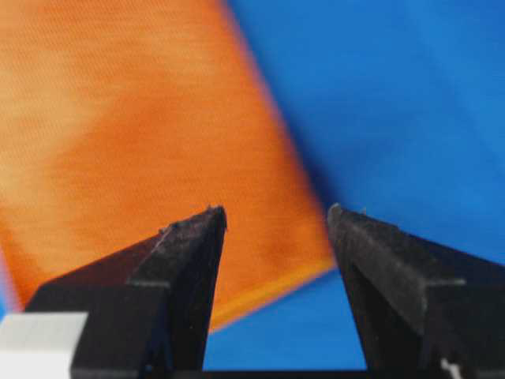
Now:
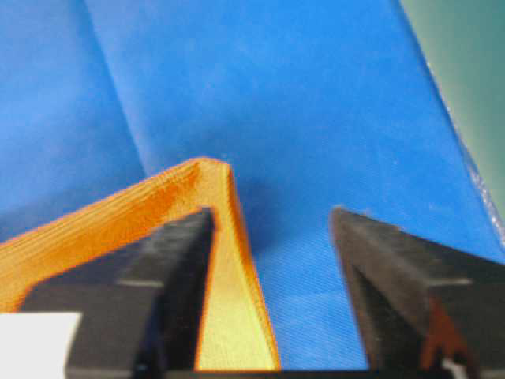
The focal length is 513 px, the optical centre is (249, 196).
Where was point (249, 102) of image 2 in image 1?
out of view
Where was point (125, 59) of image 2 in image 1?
out of view
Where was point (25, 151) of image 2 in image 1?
out of view
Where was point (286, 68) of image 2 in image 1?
out of view
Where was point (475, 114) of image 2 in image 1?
out of view
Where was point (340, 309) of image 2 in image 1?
out of view
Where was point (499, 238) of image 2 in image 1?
out of view
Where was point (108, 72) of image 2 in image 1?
out of view
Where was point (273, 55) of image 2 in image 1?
out of view
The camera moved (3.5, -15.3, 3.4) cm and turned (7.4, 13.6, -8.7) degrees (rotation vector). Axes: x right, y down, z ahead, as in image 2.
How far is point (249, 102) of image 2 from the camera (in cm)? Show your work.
Match in image 1: out of view, so can't triangulate
Depth by eye ≈ 27.9 cm
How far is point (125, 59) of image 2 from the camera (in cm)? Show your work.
Match in image 1: out of view, so can't triangulate
Depth by eye ≈ 27.4 cm
